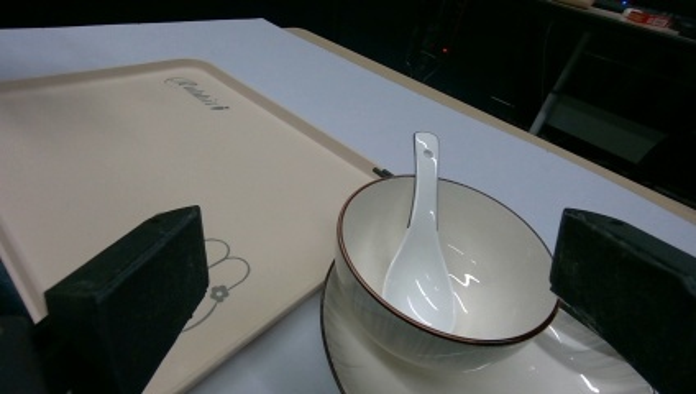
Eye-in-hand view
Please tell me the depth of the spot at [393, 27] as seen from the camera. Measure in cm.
155.9 centimetres
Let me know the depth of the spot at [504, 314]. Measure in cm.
20.2 centimetres
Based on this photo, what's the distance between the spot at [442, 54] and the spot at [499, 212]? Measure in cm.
164.8 centimetres
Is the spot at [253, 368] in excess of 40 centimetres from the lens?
no
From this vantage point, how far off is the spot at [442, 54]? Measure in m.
1.677 metres
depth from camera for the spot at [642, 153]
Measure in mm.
1342 millimetres
